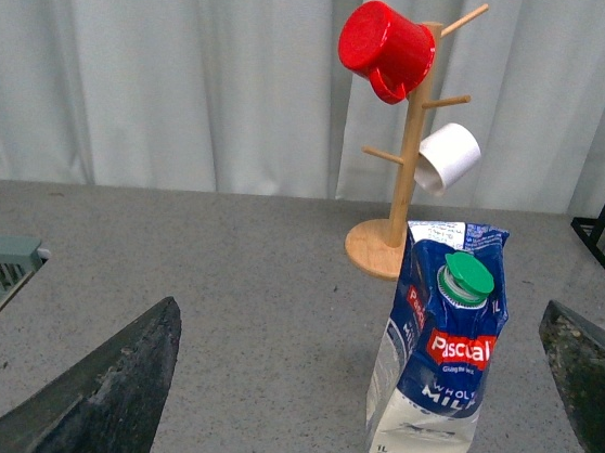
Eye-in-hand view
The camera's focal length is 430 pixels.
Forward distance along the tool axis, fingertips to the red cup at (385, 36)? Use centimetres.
33.9 centimetres
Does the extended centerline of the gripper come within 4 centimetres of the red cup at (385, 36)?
nope
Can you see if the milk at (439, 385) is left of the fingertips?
nope
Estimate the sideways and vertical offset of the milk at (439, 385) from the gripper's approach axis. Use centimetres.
6.2 centimetres to the right, then 13.6 centimetres down
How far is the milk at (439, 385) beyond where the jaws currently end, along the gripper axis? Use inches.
3.8 inches
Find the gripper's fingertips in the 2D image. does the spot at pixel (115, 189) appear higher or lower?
higher
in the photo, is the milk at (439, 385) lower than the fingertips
yep
